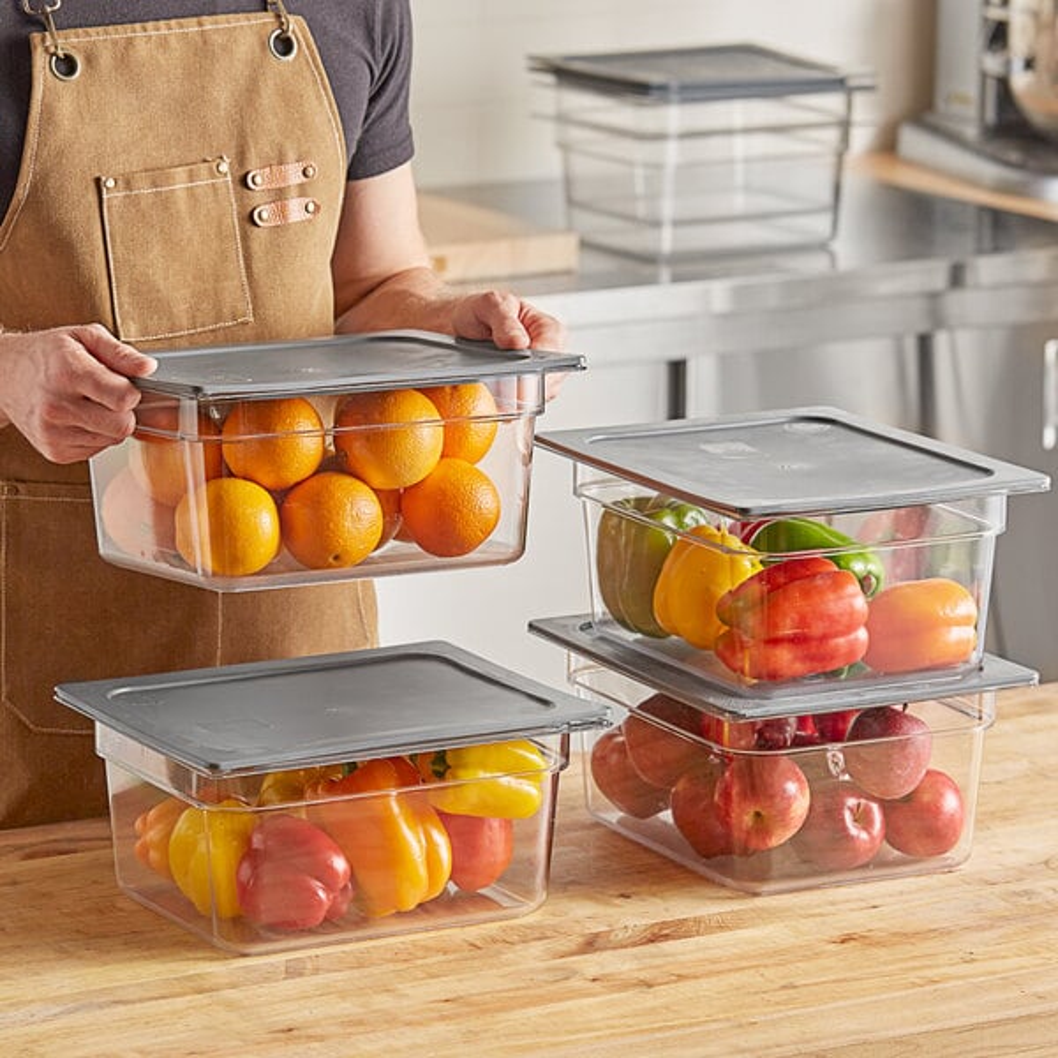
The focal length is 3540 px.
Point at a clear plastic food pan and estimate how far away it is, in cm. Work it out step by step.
Position in the image: (332, 792)
Edge pixels: (110, 797), (554, 787)
Apparent size = sqrt((554 - 110)^2 + (797 - 787)^2) = 444 px
Actual size ≈ 31.3 cm
Depth = focal length * actual size / apparent size = 3540 * 31.3 / 444 = 249.6 cm
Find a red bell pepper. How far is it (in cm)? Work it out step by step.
Position in the image: (792, 621)
Edge pixels: (716, 640), (866, 602)
Apparent size = sqrt((866 - 716)^2 + (640 - 602)^2) = 155 px
Actual size ≈ 10.8 cm
Depth = focal length * actual size / apparent size = 3540 * 10.8 / 155 = 246.7 cm
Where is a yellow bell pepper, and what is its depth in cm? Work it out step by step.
Position in the image: (385, 834)
Edge pixels: (353, 771), (420, 903)
Apparent size = sqrt((420 - 353)^2 + (903 - 771)^2) = 148 px
Actual size ≈ 10.3 cm
Depth = focal length * actual size / apparent size = 3540 * 10.3 / 148 = 246.4 cm
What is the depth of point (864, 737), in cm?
254.5
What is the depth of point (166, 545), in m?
2.51
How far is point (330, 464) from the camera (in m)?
2.49
